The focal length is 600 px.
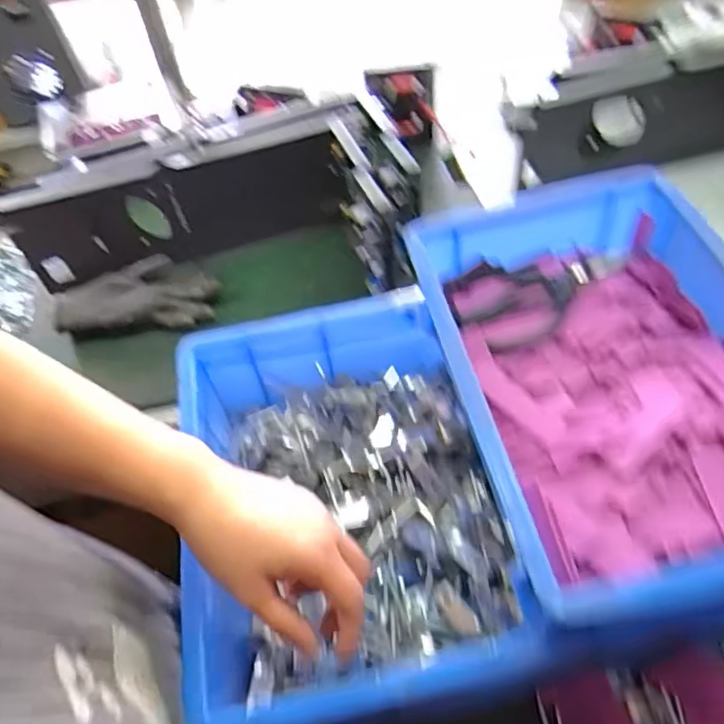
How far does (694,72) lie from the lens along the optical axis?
0.730m

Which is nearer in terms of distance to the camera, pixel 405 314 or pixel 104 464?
pixel 104 464

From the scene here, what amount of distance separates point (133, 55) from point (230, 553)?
51.06 inches

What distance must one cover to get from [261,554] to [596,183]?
0.368 m

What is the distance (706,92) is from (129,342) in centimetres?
77.8

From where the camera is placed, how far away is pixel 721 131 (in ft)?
2.642

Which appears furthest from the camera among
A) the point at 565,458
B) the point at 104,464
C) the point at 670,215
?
the point at 670,215

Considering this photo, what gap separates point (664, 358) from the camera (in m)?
0.410

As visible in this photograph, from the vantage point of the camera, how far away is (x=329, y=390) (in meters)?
0.548

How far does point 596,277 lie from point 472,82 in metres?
1.289

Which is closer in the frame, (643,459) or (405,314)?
(643,459)

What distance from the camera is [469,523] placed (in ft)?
1.606

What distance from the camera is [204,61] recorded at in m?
1.444

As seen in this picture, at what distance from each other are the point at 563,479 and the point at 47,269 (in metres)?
0.635

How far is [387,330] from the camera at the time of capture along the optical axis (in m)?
0.514

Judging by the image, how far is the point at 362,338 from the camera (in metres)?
0.520

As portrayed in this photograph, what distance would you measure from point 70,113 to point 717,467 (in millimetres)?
950

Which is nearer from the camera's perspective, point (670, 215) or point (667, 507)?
point (667, 507)

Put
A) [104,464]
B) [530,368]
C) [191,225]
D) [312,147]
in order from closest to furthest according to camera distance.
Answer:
[104,464]
[530,368]
[312,147]
[191,225]

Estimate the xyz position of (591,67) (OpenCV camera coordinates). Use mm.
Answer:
(280, -359, 726)

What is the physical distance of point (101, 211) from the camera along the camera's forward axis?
0.693 meters

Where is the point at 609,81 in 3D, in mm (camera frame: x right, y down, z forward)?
(302, -342, 728)

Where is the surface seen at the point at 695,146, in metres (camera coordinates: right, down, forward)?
(0.463, -0.299, 0.829)
